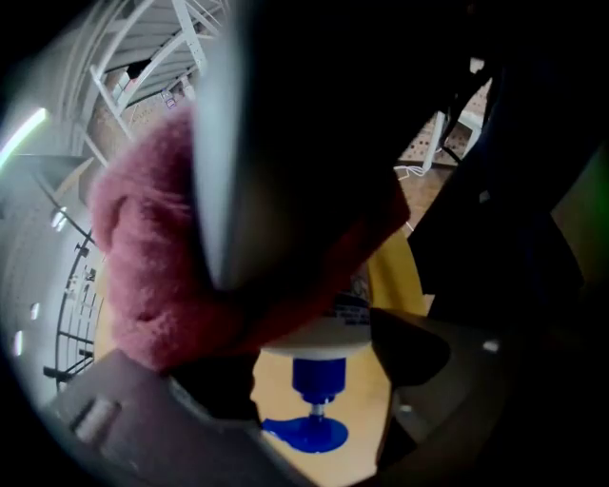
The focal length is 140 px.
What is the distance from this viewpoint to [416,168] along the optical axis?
4.081ft

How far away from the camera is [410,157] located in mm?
1210

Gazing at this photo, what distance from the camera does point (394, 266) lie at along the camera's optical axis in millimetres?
129

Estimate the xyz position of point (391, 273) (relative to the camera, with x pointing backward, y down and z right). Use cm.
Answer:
(-12.6, 3.1, 7.8)

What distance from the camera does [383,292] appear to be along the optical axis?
0.12 m

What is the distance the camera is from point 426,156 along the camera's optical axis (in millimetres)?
1109

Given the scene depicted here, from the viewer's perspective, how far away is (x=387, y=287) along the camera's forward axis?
4.74 inches

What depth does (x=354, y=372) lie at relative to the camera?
92mm

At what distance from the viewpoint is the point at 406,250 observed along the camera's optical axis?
0.13 metres

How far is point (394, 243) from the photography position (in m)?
0.14
